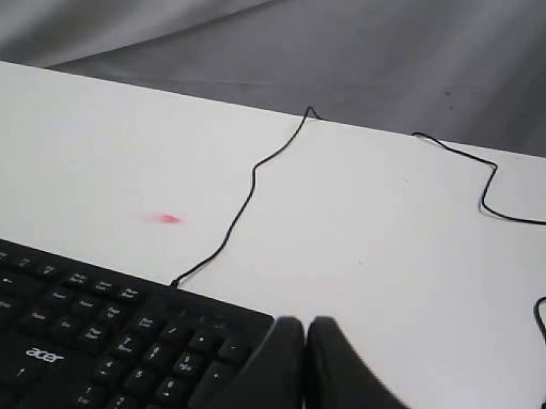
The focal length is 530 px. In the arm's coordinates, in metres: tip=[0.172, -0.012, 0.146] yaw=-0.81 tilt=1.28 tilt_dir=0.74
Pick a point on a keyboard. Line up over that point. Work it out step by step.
Keyboard: at (83, 358)
Where the gripper would land: below the picture
Error right in the picture ~ -0.110 m
Error up in the picture ~ 0.121 m
Picture right, in the arm's axes = (cos(yaw), sin(yaw)) = (cos(-0.81), sin(-0.81)) = (0.689, -0.724)
Picture up, in the arm's axes = (-sin(yaw), cos(yaw)) = (0.724, 0.689)
Move = error right * picture right + error up * picture up = -0.110 * (0.689, -0.724) + 0.121 * (0.724, 0.689) = (0.012, 0.163) m
Target = tip + move = (0.172, -0.012) + (0.012, 0.163) = (0.184, 0.151) m
Length of the move = sqrt(0.012**2 + 0.163**2) = 0.163 m
Lined up before the move (within 0.02 m)? 0.163 >= 0.02, so no
